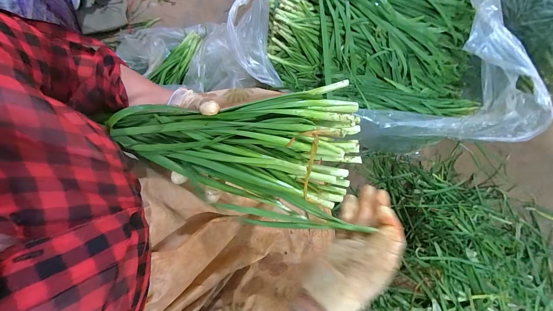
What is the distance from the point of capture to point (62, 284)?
0.563ft

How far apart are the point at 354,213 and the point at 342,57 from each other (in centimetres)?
35.4

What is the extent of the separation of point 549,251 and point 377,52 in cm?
101.7

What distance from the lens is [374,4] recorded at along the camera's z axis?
52.4cm

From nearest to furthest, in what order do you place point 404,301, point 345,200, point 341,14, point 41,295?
point 41,295 < point 345,200 < point 341,14 < point 404,301

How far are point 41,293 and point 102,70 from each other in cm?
27.1

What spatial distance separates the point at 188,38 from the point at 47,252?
2.703 ft

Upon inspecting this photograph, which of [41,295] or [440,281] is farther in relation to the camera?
[440,281]

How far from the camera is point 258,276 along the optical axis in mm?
457

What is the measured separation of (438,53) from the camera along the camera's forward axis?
22.63 inches

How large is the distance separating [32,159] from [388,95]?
0.562 metres

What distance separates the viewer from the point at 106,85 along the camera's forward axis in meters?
0.329

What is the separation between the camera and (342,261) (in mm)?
252

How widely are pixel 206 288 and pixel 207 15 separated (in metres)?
1.147

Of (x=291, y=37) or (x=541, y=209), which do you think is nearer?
(x=291, y=37)

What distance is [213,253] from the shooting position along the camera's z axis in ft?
1.197

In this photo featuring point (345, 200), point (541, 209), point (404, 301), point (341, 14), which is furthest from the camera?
point (541, 209)

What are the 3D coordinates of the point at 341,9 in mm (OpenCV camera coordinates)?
(130, -291, 500)

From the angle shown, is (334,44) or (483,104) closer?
(334,44)

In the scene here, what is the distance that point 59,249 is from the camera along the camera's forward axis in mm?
180

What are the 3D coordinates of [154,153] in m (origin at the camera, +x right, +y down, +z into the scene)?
(-0.143, -0.003, 0.296)

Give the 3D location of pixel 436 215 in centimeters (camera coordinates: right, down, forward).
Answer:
(52.4, 19.5, 82.1)

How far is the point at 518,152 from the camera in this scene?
94.8 cm
